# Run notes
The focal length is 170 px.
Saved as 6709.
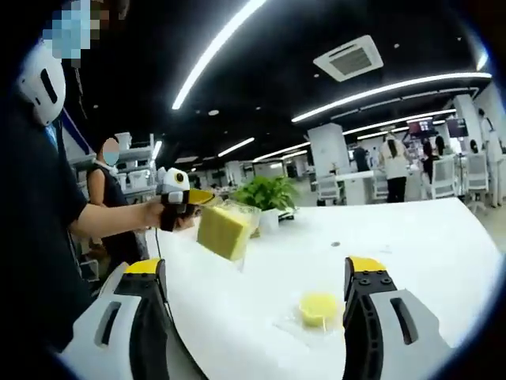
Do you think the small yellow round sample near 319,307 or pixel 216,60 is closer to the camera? The small yellow round sample near 319,307
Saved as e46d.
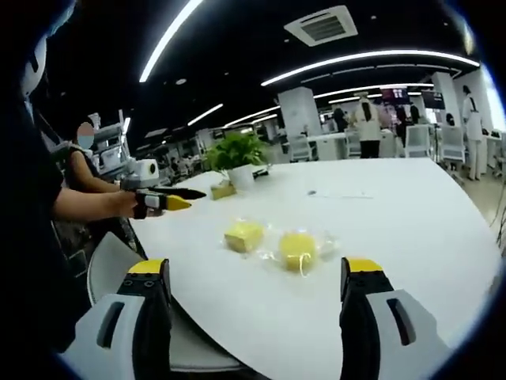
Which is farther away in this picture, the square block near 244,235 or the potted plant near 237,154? The potted plant
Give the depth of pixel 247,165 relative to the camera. 3.0ft
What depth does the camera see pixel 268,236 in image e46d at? 1.5ft
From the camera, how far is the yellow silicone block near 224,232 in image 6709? 0.8ft
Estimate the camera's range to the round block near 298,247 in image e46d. 1.0ft
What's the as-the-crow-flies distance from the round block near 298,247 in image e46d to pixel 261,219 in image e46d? 0.8ft
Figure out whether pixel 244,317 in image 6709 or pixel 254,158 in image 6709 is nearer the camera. Pixel 244,317 in image 6709
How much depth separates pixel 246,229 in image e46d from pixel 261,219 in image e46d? 0.4ft
